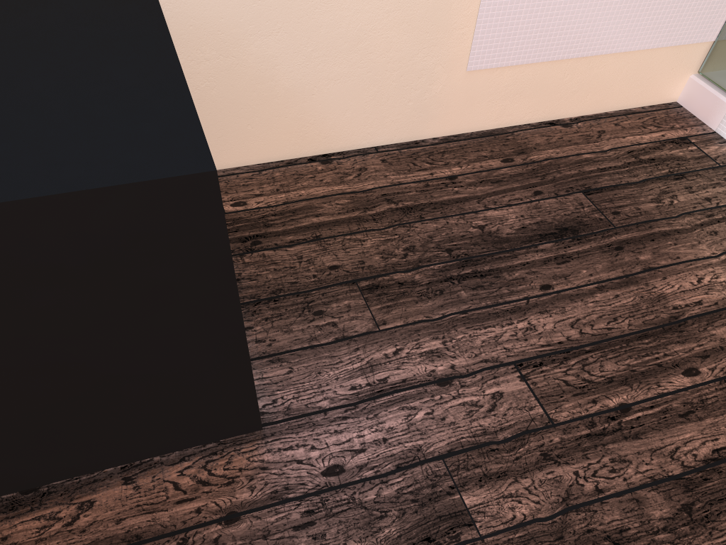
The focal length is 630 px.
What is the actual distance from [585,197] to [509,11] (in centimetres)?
67

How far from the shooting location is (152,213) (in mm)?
876

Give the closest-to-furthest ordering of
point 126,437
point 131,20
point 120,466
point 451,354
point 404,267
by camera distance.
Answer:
point 131,20 < point 126,437 < point 120,466 < point 451,354 < point 404,267

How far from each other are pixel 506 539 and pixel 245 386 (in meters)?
0.66

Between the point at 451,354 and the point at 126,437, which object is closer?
the point at 126,437

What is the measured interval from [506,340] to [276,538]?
2.62ft

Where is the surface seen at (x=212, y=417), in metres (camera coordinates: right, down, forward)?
(-0.33, 0.26, 1.38)

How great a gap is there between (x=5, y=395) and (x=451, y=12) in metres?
1.70

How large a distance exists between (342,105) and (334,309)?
79 centimetres

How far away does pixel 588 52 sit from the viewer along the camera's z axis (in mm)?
2321

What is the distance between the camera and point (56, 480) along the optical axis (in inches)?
54.8

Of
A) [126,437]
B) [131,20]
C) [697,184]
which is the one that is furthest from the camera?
[697,184]

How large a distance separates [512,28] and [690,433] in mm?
1414

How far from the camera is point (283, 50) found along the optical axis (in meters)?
1.94

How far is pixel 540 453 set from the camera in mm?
1501

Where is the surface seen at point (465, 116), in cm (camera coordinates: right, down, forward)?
(39, -68, 237)

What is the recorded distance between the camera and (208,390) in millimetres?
1290

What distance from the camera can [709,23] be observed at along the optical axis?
94.5 inches

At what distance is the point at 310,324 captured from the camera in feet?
5.68

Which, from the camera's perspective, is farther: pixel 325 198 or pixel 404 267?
pixel 325 198

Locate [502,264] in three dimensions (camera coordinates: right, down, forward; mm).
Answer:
(428, -102, 1929)

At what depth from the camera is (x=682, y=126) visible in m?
2.54

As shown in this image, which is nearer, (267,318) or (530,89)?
(267,318)
